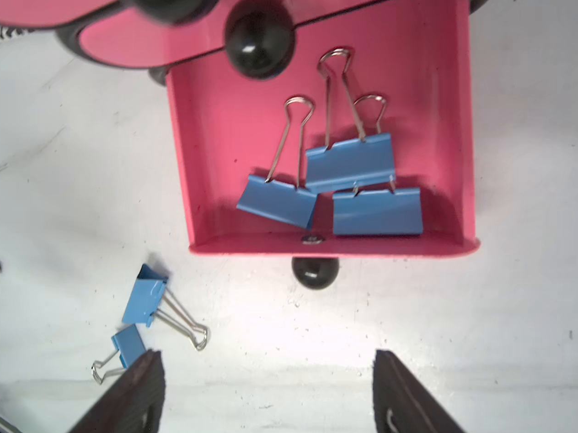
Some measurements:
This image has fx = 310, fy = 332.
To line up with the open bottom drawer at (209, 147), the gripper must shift left.
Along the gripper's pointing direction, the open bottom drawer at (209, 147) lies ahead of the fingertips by 15 centimetres.
